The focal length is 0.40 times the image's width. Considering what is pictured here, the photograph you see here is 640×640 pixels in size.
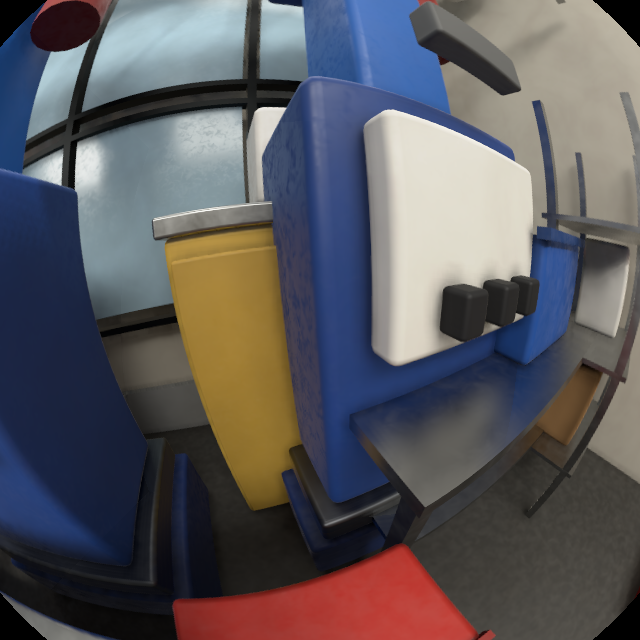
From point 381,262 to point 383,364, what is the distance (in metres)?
0.208

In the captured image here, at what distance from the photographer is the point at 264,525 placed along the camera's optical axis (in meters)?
0.875

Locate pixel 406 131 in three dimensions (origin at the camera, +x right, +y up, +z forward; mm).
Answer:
(119, 260, 267)

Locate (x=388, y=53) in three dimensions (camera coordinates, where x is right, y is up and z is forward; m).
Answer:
(0.169, 0.659, 0.359)

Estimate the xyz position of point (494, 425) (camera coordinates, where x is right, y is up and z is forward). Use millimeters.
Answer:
(339, -205, 382)

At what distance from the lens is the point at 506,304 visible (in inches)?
14.21

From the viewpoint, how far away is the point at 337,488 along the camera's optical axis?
0.562 meters

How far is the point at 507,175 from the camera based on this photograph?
0.362 metres

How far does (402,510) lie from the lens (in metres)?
0.368

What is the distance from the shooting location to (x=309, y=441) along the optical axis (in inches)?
27.08

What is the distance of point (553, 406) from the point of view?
70.3 cm

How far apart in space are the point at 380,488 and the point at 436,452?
40.9 cm

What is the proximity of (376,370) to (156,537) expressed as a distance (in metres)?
0.811

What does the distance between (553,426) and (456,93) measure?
2342 millimetres

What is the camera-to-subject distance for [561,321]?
0.599 m

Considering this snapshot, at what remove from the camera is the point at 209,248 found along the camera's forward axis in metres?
0.592

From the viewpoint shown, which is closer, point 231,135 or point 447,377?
point 447,377

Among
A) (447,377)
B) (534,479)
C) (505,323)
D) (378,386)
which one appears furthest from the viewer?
(534,479)

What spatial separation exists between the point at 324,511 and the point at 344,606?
1.158 feet

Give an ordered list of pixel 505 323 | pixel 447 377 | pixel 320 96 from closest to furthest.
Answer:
1. pixel 320 96
2. pixel 505 323
3. pixel 447 377

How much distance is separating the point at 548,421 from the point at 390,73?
4.474ft
